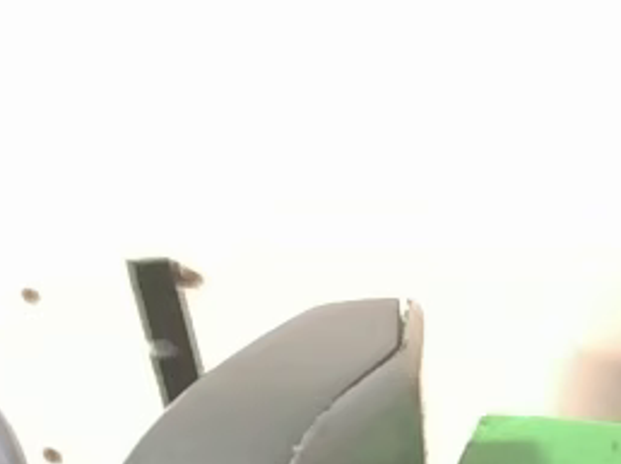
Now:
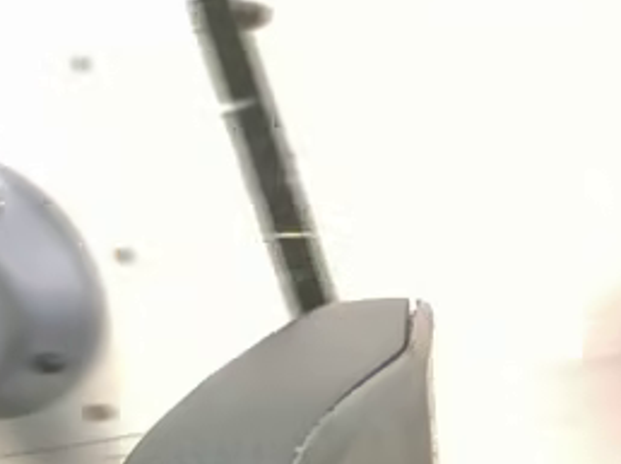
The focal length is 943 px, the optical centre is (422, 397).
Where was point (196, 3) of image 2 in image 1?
[132, 265]
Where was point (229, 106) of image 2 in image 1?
[156, 353]
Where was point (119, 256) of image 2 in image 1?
[46, 454]
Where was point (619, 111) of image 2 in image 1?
[497, 399]
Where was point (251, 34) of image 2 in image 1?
[184, 292]
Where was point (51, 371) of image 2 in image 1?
out of view
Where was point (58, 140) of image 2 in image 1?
[1, 353]
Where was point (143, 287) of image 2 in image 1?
out of view
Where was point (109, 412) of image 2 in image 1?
out of view
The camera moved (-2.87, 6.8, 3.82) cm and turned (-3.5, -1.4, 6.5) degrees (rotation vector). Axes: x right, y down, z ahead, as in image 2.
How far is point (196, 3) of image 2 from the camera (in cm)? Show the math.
Same point in image 1: (132, 265)
Lens distortion: small
Corrected for the turn = (132, 265) rotated by (3.5, 1.4, -6.5) degrees = (138, 240)
Parallax in y = 240 - 3 = 237 px
Pixels from centre = 240 - 397 = -157 px
Depth = (focal length * move down - pixels from centre * move ahead) / parallax = (943 * 6.8 - (-157) * 3.82) / 237 = (6412.4 - (-599.74)) / 237 = 7012.14 / 237 = 29.6 cm
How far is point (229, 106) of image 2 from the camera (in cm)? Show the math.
Same point in image 1: (156, 353)
Lens distortion: small
Corrected for the turn = (156, 353) rotated by (3.5, 1.4, -6.5) degrees = (173, 325)
Parallax in y = 325 - 106 = 219 px
Pixels from centre = 325 - 397 = -72 px
Depth = (focal length * move down - pixels from centre * move ahead) / parallax = (943 * 6.8 - (-72) * 3.82) / 219 = (6412.4 - (-275.04)) / 219 = 6687.44 / 219 = 30.5 cm
